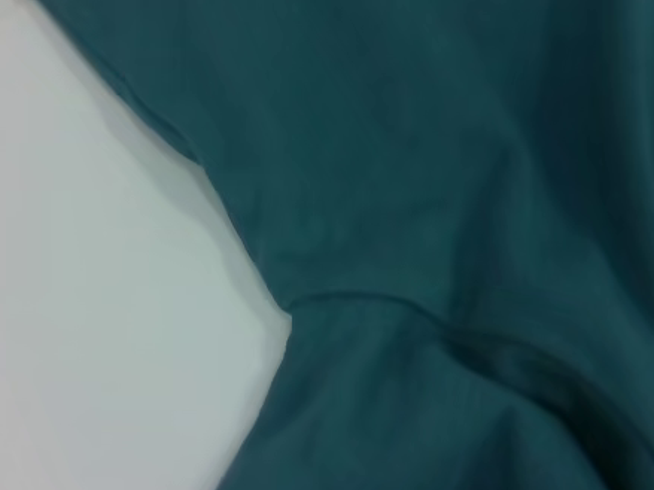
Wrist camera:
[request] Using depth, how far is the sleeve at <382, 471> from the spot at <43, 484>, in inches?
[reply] 3.2 in
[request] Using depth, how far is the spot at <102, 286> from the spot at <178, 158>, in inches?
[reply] 1.7 in
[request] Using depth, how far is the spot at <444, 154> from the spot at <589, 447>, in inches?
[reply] 3.3 in
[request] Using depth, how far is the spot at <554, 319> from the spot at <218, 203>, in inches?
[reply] 3.7 in
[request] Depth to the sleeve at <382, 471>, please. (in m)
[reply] It's about 0.205 m away.
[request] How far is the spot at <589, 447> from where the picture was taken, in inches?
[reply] That's 8.2 in.
